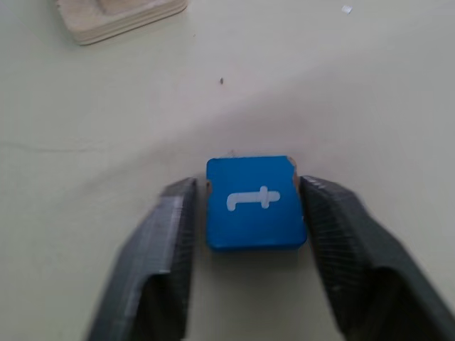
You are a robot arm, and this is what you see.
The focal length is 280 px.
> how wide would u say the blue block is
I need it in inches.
1.2 inches
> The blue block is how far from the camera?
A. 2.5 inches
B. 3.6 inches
B
